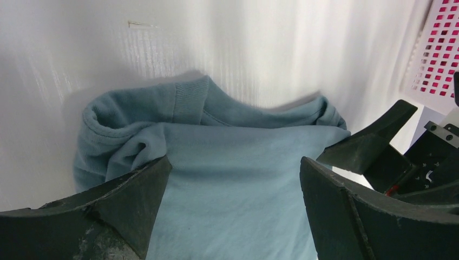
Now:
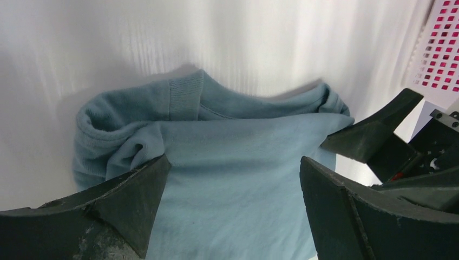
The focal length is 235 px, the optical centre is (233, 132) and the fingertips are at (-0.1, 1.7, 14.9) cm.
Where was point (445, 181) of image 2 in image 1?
[438, 198]
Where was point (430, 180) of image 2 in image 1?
[422, 197]
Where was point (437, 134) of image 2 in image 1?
[432, 146]
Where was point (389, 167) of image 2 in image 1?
[386, 179]
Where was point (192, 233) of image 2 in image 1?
[187, 239]
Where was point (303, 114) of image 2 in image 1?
[301, 126]
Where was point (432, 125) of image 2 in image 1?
[426, 138]
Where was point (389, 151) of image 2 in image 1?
[385, 163]
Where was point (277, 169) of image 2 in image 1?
[276, 180]
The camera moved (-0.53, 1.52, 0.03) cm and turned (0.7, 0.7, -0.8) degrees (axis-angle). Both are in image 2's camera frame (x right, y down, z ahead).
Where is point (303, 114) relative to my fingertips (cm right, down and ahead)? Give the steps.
Same point in image 1: (301, 126)
Lens distortion: small
Without the rotation = (301, 126) rotated by (-0.7, -0.7, 0.8) degrees = (298, 130)
Parallax in y = 130 - 114 = 16 px
Pixels from centre = 130 - 132 = -2 px
Depth = (focal length · move down - pixels from centre · move ahead) / parallax = (235 · 1.52 - (-2) · 0.03) / 16 = (357.2 - (-0.06)) / 16 = 357.26 / 16 = 22.3 cm
Right of the camera = (x - centre x) · depth / focal length = (303 - 233) · 22.3 / 235 = 6.6 cm
Down from the camera = (y - centre y) · depth / focal length = (114 - 132) · 22.3 / 235 = -1.7 cm
Offset = (right, down, depth) - fingertips = (6.6, -1.7, 22.3) - (-0.1, 1.7, 14.9) = (6.7, -3.4, 7.4) cm
Between the fingers? no
